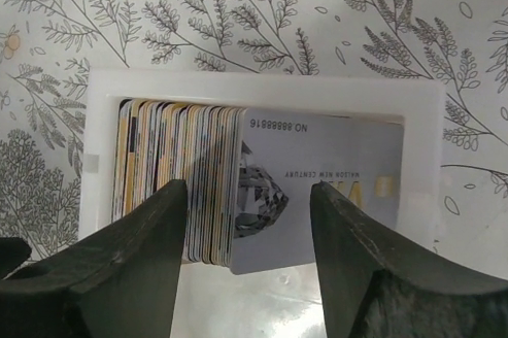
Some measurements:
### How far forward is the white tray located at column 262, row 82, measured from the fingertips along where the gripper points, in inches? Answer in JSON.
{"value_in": 0.8}

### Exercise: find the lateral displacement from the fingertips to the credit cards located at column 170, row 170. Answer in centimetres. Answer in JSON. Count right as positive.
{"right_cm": -2.6}

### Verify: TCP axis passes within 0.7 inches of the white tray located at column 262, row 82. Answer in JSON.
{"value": false}

